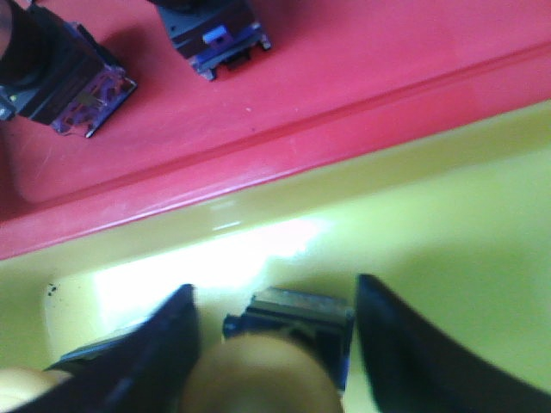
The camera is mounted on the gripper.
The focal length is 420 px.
### With 12 o'clock as straight ahead, which is closer to the direction of the red tray at column 360, row 77 for a viewer at the camera looking where it looks: 3 o'clock or 9 o'clock?
3 o'clock.

### If the goal is to get the yellow tray at column 441, row 214 farther from the photo's vertical midline, should I tap its left or right side?
Left.

